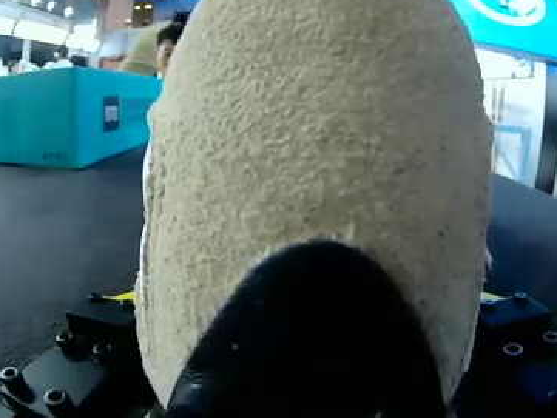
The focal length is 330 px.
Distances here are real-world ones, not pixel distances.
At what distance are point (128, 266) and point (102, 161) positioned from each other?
33.3 centimetres

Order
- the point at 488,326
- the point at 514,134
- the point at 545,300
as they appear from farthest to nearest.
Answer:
the point at 514,134, the point at 545,300, the point at 488,326

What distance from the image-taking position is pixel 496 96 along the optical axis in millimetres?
3003

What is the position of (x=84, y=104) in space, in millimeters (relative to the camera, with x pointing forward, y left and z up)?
(378, 274, 132)

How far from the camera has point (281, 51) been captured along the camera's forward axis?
0.04 m

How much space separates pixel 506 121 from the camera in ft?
9.20

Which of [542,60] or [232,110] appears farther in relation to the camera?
[542,60]

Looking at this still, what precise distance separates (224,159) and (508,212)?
345mm

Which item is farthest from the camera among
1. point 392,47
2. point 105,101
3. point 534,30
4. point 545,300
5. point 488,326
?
point 534,30

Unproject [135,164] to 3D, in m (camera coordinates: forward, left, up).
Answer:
(0.445, 0.212, 0.059)

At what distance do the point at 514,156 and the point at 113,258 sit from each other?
2982mm

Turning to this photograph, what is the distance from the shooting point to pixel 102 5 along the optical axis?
5.54 m

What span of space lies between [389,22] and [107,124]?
514mm

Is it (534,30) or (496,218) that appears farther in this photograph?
(534,30)

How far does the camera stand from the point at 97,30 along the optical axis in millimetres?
5653

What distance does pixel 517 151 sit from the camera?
7.081 feet

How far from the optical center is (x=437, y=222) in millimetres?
44

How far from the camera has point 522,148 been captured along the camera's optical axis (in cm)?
200.7

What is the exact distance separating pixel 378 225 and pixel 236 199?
0.065 ft

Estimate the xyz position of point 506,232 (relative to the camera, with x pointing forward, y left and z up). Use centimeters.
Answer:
(23.4, -19.6, -2.8)

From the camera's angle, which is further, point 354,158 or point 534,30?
point 534,30

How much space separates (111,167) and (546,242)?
20.14 inches

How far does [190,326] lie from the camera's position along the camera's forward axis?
49 mm
